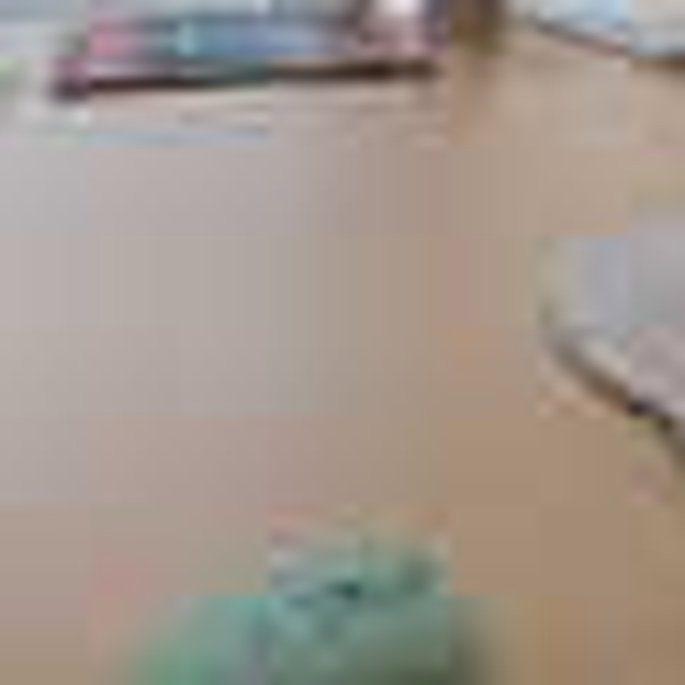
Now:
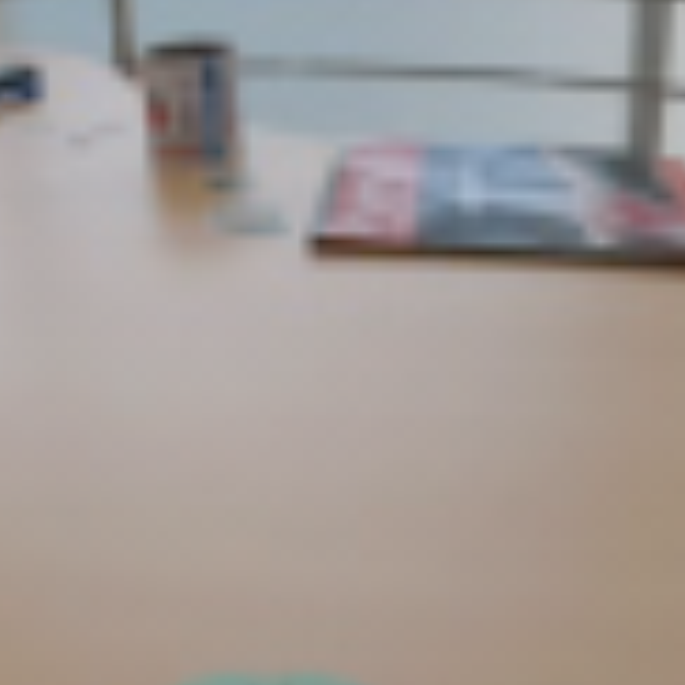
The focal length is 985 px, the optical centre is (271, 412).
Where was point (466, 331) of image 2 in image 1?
[189, 132]
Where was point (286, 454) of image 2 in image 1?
[50, 221]
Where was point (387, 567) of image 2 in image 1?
[140, 275]
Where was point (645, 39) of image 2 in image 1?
out of view
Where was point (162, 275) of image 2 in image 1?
out of view
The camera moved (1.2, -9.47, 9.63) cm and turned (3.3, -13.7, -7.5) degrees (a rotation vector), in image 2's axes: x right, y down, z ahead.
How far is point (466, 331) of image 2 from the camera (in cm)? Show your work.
Match in image 1: (189, 132)
Lens distortion: too large to triangulate
Depth by eye: about 50.3 cm
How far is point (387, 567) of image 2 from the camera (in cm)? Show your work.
Match in image 1: (140, 275)
Lens distortion: small
Without the rotation = (140, 275) rotated by (-3.3, 13.7, 7.5) degrees = (391, 332)
Parallax in y = 332 - 567 = -235 px
Pixels from centre = 332 - 412 = -80 px
Depth = (focal length * move down - pixels from centre * move ahead) / parallax = (985 * (-9.47) - (-80) * 9.63) / (-235) = (-9327.95 - (-770.4)) / (-235) = -8557.55 / (-235) = 36.4 cm
